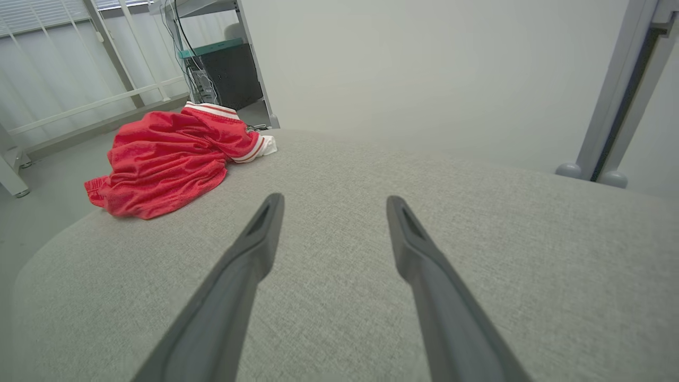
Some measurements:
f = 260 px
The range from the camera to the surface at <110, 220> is 34.7 cm.
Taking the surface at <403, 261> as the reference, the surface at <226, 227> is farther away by 19.8 cm.
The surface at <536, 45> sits 45.0 cm from the camera.
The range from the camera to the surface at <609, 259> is 18.2 cm.
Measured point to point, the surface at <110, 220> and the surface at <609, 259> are 54.0 cm apart.
